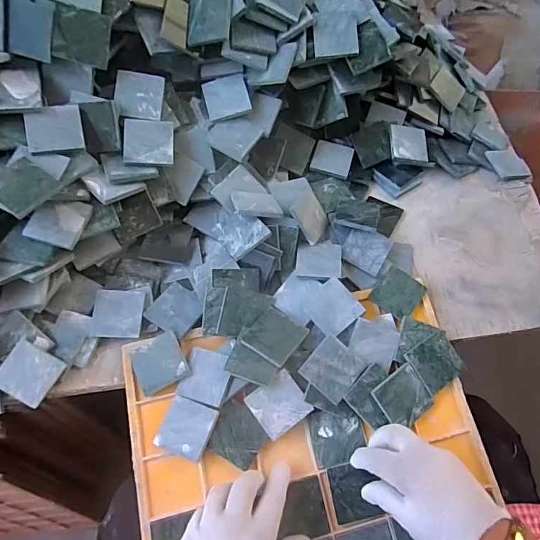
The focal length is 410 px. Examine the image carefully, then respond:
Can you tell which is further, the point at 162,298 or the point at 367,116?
the point at 367,116

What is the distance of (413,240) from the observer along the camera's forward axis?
494mm

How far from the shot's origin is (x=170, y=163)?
468 millimetres

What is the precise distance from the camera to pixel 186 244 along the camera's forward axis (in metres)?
0.500

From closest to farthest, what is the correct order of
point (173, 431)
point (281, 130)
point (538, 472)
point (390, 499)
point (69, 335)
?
point (390, 499) < point (173, 431) < point (69, 335) < point (281, 130) < point (538, 472)

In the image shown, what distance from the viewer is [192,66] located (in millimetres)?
494

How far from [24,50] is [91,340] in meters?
0.299

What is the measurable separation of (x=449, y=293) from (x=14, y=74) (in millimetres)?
509

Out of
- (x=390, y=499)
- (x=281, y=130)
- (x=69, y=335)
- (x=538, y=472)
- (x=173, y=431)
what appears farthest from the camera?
(x=538, y=472)

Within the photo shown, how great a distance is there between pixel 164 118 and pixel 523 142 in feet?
2.562

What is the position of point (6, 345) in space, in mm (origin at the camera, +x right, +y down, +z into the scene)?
(-260, 77, 442)

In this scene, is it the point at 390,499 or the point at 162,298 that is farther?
the point at 162,298

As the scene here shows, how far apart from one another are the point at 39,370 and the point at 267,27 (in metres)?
0.430

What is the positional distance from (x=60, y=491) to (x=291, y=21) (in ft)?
2.431

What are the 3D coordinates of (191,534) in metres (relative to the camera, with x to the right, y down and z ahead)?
(-0.060, 0.212, 0.330)

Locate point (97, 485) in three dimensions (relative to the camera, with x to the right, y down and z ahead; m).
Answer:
(-0.289, 0.369, 0.725)

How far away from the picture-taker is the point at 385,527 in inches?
13.97

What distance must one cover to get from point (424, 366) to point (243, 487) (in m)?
0.204

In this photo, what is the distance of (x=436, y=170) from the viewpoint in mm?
540

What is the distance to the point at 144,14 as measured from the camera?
1.515 feet

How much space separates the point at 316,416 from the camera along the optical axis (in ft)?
1.296

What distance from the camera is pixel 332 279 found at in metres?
0.429

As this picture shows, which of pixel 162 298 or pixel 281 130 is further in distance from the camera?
pixel 281 130
